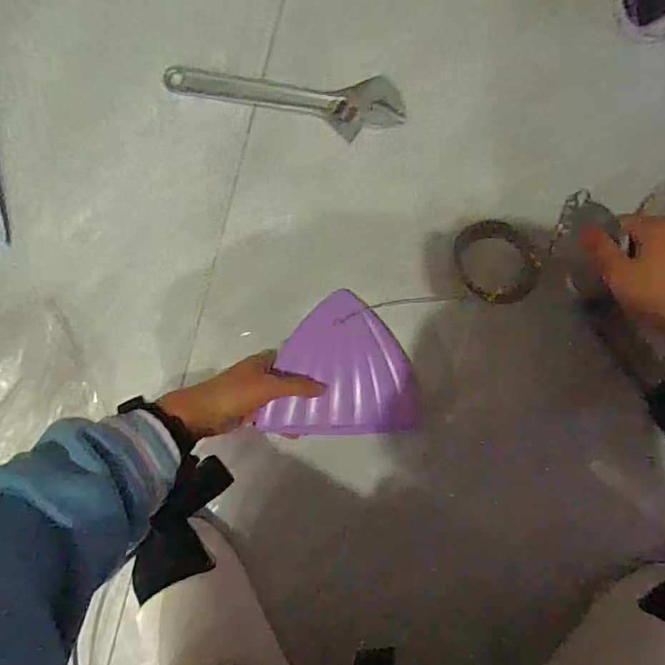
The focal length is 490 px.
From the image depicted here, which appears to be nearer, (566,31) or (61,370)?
(566,31)

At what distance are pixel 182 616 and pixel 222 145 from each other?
468 mm

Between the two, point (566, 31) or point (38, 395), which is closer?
point (566, 31)

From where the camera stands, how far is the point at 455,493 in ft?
1.680

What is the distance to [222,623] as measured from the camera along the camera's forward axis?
0.485 meters

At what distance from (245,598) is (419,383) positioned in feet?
0.933

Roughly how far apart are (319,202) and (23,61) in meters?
0.358

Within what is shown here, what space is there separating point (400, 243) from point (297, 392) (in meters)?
0.187

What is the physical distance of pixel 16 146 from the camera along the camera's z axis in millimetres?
536

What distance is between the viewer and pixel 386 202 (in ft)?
1.634

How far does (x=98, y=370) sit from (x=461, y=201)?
417mm

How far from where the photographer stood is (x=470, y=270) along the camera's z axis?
0.490 metres

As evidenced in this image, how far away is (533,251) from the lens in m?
0.464

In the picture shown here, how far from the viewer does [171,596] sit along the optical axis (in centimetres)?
47.6

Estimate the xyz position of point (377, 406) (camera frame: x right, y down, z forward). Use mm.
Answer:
(43, 71, 471)

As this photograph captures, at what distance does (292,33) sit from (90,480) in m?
0.463

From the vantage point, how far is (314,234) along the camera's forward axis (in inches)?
20.24

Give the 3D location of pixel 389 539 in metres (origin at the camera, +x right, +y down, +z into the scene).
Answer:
(0.061, 0.221, 0.525)

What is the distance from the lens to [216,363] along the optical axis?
0.527 metres

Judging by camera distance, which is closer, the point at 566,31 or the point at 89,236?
the point at 566,31

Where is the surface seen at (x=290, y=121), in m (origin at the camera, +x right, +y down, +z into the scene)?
(-0.042, -0.213, 0.495)
